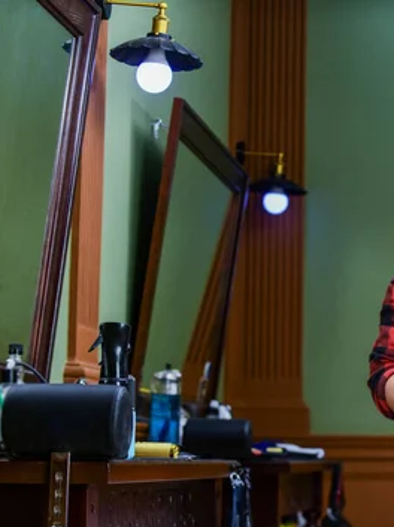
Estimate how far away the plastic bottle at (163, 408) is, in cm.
396.3
